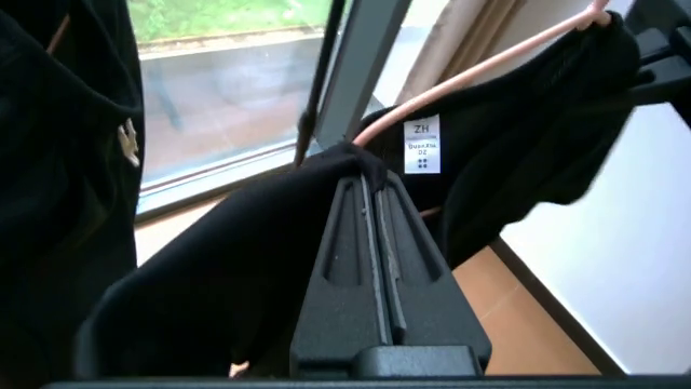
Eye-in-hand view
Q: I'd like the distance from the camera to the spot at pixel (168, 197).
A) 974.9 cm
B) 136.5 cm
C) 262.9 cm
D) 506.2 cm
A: B
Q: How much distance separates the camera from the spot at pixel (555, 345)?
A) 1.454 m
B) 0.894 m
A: A
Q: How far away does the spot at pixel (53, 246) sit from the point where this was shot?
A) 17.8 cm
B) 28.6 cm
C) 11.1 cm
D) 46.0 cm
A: B
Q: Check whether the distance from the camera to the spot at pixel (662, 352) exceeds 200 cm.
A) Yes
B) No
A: B
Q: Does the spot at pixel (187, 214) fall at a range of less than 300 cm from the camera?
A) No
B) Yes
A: B
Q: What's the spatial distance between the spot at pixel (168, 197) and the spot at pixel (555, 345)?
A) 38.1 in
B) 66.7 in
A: B
